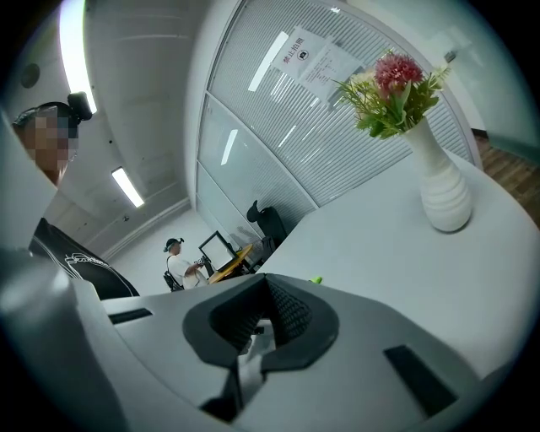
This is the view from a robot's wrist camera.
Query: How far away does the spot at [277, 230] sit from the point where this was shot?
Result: 126 cm
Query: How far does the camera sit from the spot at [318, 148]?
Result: 78 cm
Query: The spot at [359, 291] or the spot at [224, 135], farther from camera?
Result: the spot at [224, 135]
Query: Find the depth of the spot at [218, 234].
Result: 167 cm
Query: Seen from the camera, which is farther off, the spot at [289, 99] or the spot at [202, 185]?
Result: the spot at [202, 185]
